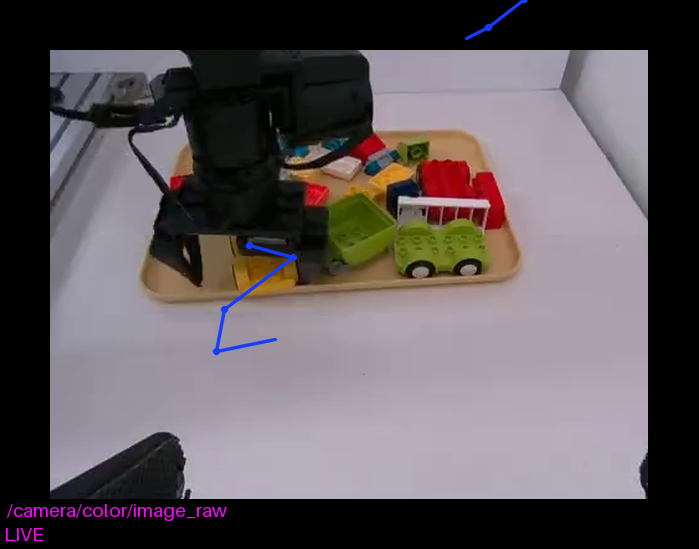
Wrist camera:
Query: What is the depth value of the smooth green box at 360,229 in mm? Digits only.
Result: 499
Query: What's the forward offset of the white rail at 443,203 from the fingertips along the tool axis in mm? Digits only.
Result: 423
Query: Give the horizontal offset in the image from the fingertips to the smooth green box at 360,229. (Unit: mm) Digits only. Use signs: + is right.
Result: -57
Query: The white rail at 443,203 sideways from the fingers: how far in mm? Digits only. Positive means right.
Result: +29
